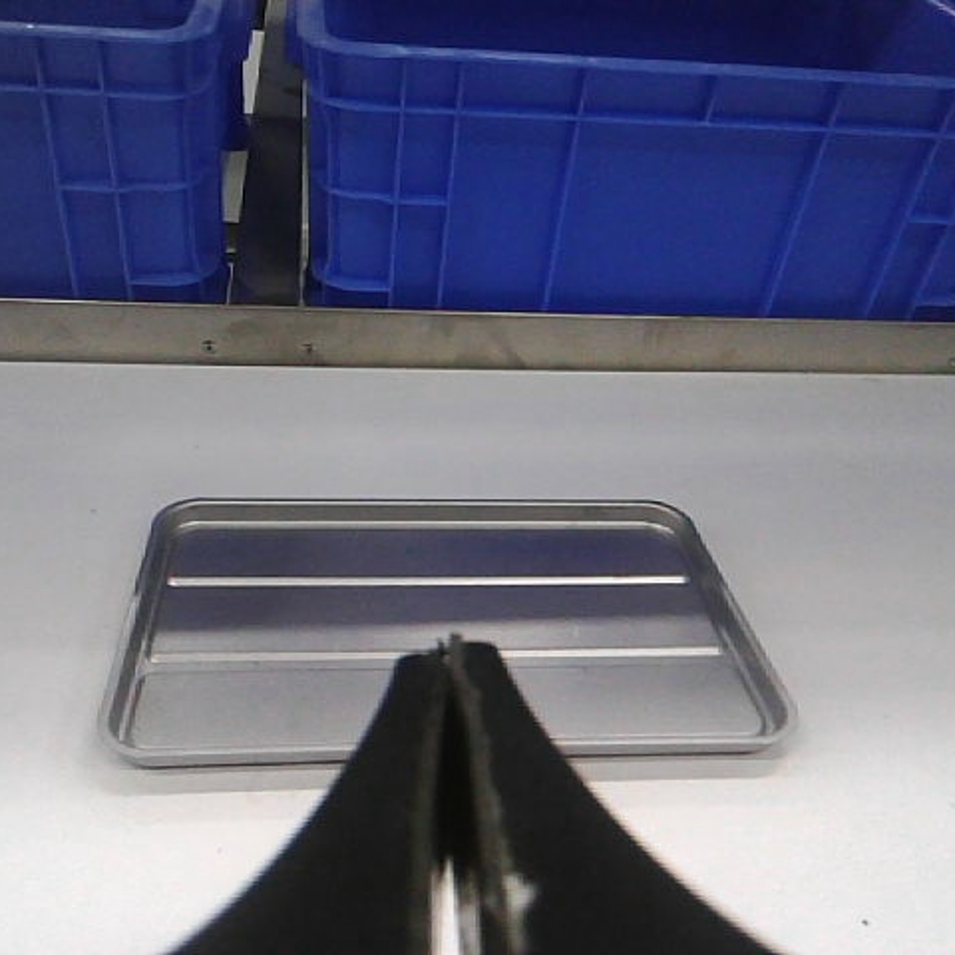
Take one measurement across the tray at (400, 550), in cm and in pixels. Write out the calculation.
Physical size ≈ 24.3 cm
Edge pixels: (122, 633), (753, 633)
Apparent size = 753 − 122 = 631 px
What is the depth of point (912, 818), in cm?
32.7
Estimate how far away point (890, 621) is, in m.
0.416
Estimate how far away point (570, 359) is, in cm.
59.9
